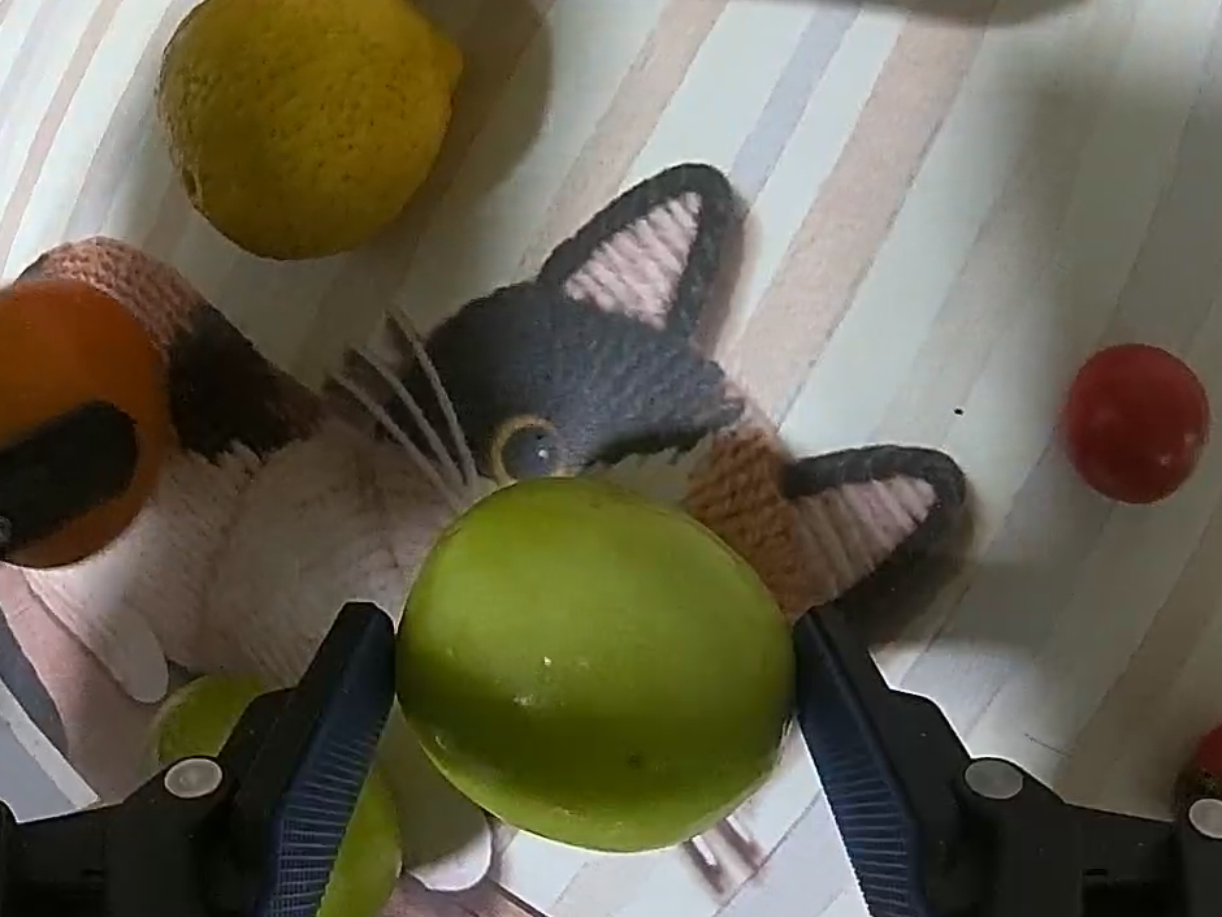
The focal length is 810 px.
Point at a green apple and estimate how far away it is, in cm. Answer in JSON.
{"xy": [592, 670], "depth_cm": 9.6}
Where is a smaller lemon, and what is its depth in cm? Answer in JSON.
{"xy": [303, 102], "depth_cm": 11.6}
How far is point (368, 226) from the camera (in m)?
0.139
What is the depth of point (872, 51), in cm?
13.5
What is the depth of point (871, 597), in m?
0.136
